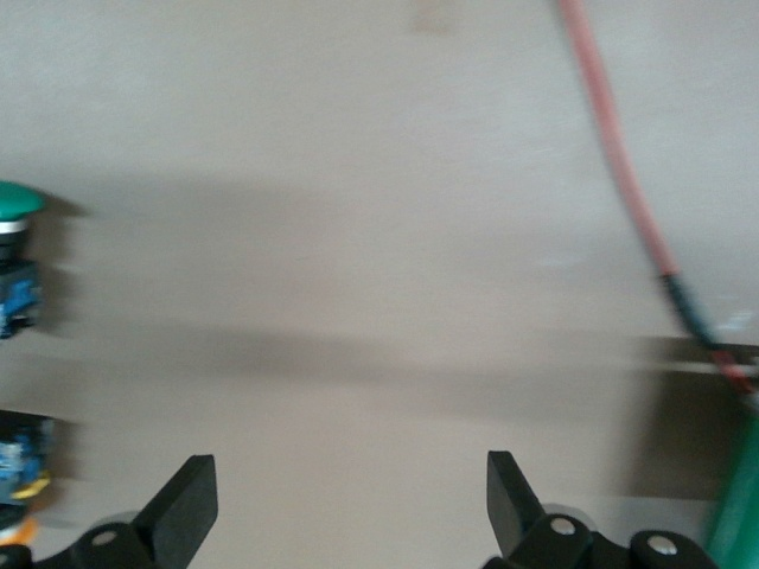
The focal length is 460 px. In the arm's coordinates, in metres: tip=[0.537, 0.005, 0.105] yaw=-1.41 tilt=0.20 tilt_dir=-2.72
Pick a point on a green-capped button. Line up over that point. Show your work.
Green-capped button: at (16, 255)
Where the gripper would land: (355, 343)
Offset right in the picture ~ -0.171 m
Offset up in the picture ~ 0.061 m
Picture right, in the arm's axes = (cos(yaw), sin(yaw)) = (cos(-1.41), sin(-1.41)) = (0.160, -0.987)
Picture up, in the arm's axes = (-sin(yaw), cos(yaw)) = (0.987, 0.160)
Move = offset right * picture right + offset up * picture up = -0.171 * (0.160, -0.987) + 0.061 * (0.987, 0.160) = (0.033, 0.179) m
Target = tip + move = (0.537, 0.005) + (0.033, 0.179) = (0.570, 0.184) m
Length of the move = sqrt(0.033**2 + 0.179**2) = 0.182 m
Lined up before the move (within 0.02 m)? 0.182 >= 0.02, so no
